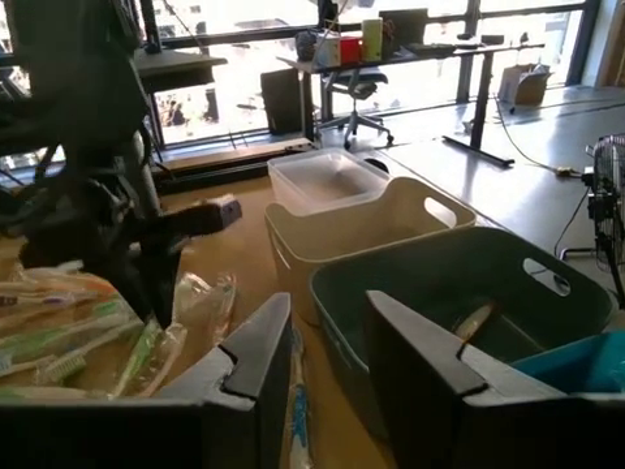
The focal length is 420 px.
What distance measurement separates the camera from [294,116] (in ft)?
11.982

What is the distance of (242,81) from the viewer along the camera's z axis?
359.8 cm

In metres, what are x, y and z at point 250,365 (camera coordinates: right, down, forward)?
(-0.010, 0.021, 0.067)

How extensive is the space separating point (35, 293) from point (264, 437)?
47.5cm

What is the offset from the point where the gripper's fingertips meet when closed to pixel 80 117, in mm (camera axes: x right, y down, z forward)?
(-145, -89, 137)

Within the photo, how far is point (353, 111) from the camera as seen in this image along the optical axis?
3.665 metres

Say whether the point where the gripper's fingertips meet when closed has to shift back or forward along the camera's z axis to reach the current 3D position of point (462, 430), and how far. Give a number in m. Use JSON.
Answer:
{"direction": "back", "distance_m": 0.051}

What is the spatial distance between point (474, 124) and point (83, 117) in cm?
339.9

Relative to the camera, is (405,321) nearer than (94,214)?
Yes

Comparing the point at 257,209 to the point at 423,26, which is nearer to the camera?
the point at 257,209

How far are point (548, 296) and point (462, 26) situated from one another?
14.497 feet

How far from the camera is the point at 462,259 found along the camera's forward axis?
1.367 ft

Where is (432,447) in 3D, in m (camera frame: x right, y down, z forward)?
(0.019, 0.034, 0.068)

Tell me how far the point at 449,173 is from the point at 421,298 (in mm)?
2718

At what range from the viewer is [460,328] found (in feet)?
1.292

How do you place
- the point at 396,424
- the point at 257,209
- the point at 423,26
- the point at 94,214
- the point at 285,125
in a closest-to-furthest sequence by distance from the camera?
the point at 396,424 → the point at 94,214 → the point at 257,209 → the point at 423,26 → the point at 285,125

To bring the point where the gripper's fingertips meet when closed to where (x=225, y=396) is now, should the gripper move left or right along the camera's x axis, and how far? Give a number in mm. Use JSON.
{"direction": "left", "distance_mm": 17}

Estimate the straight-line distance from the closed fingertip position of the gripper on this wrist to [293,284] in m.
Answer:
0.307

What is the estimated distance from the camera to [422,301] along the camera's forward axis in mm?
419

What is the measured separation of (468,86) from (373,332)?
463.4 centimetres

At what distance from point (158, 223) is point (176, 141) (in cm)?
354.4

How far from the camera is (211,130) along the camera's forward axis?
3.678 metres

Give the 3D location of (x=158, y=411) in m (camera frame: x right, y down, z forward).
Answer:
(-0.013, 0.014, 0.034)

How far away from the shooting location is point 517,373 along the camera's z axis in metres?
0.066

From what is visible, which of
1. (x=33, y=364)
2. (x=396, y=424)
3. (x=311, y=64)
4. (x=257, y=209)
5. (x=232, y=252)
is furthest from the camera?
(x=311, y=64)

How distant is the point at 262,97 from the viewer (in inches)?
140.29
